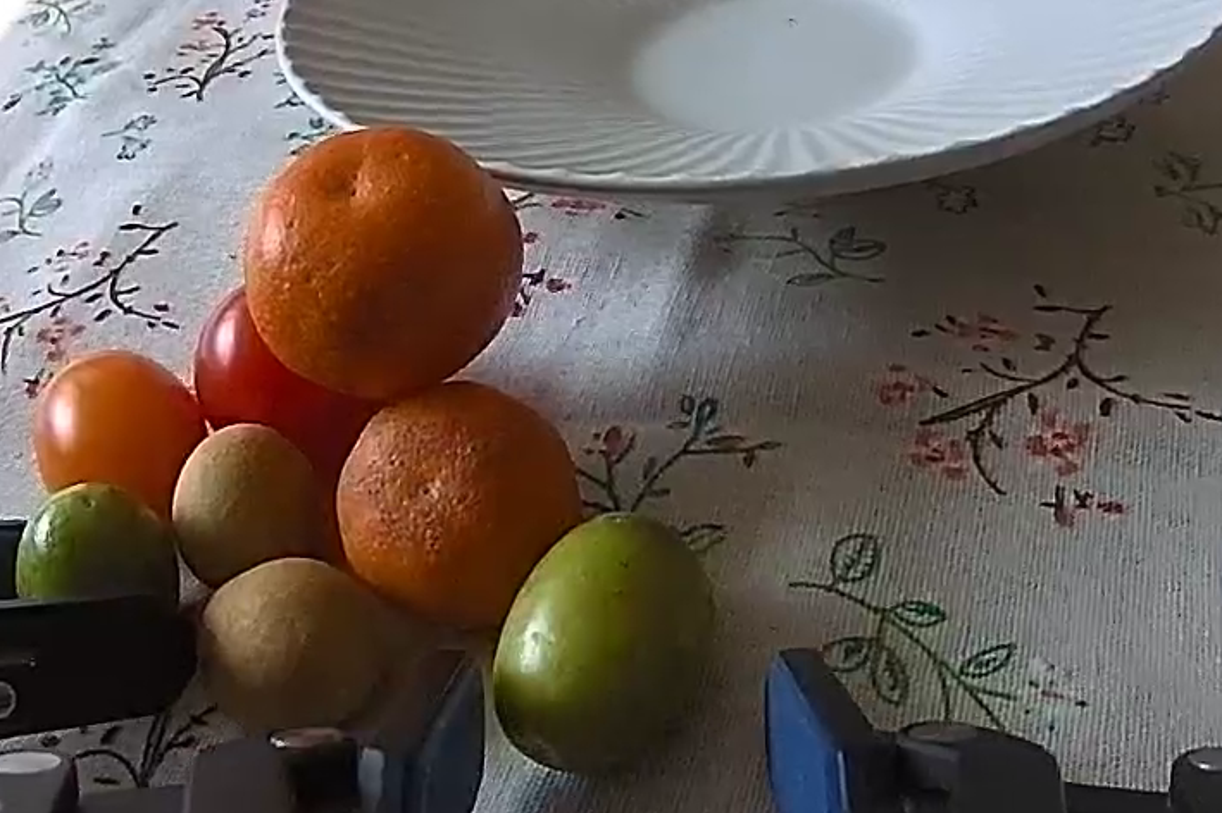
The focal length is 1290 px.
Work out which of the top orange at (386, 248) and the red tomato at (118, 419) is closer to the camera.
The top orange is closer.
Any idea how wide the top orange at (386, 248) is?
The top orange at (386, 248): about 4.0 centimetres.
